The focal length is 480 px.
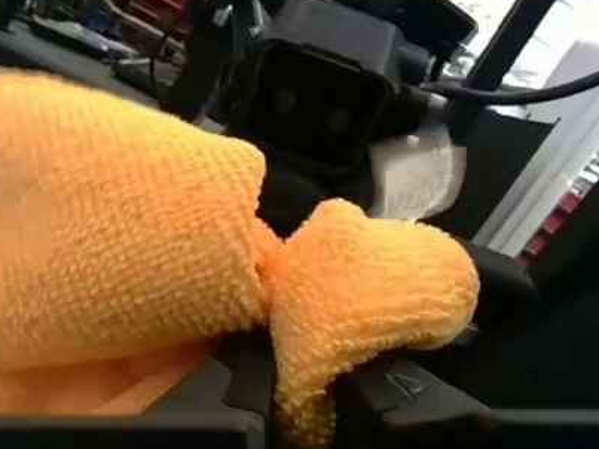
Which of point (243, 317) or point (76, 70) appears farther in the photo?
point (76, 70)

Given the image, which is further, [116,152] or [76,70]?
[76,70]

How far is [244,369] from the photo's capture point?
6.9cm

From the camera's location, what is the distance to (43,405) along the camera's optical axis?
0.307 ft

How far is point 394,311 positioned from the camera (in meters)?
0.079

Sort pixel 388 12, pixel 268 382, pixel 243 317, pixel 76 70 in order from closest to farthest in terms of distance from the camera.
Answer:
pixel 268 382 < pixel 243 317 < pixel 388 12 < pixel 76 70

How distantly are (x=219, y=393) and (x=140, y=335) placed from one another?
32 millimetres

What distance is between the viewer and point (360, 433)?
0.061m

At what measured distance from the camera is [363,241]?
3.34 inches

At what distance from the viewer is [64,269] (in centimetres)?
8.5

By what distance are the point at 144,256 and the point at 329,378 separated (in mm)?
38

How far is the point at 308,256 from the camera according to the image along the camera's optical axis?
8.7cm

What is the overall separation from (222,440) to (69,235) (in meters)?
0.065

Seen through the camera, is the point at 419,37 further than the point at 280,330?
Yes

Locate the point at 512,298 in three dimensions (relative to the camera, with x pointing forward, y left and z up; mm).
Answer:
(179, -74, -26)

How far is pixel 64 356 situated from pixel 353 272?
0.190 ft

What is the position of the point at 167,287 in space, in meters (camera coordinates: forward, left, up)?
(0.084, 0.024, -0.011)

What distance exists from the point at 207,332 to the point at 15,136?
2.13 inches

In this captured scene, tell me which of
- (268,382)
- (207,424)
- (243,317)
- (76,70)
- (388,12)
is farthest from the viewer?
(76,70)

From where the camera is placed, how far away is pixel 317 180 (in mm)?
185

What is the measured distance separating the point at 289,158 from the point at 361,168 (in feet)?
0.091

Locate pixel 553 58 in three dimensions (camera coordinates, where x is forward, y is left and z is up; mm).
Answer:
(3721, -1833, 1207)

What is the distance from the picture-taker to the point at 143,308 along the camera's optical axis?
0.279 ft
